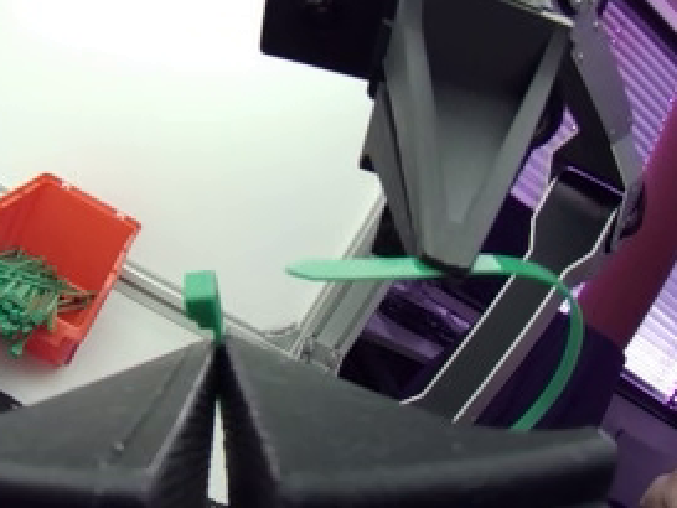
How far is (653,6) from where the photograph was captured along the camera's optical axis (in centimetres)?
244.3

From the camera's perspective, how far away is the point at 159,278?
31.54 inches

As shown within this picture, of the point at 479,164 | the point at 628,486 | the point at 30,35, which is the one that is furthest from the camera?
the point at 628,486

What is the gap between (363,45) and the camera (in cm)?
19.2

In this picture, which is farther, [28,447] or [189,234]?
[189,234]

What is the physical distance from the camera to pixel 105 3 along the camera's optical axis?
0.682m

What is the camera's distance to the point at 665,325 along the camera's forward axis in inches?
118.68

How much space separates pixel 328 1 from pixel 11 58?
709 millimetres

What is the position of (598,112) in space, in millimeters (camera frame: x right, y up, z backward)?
(194, 95, -371)

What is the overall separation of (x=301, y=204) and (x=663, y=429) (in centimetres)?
334.8

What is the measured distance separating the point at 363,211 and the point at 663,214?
1934 millimetres

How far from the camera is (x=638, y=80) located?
8.813 feet

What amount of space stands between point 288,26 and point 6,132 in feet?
2.318

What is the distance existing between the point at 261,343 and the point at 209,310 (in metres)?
0.730

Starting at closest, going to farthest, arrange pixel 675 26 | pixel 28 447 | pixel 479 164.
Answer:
pixel 28 447, pixel 479 164, pixel 675 26

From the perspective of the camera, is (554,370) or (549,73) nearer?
(549,73)

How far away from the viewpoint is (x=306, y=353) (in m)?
0.825

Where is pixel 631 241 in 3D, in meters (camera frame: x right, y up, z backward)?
(1.299, 0.024, -2.242)

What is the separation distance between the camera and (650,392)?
10.260 ft

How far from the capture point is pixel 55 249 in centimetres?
64.8

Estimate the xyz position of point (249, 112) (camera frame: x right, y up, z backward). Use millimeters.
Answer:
(-122, 197, -761)

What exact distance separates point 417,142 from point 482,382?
35.7cm

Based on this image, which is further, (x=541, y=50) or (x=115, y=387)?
(x=541, y=50)
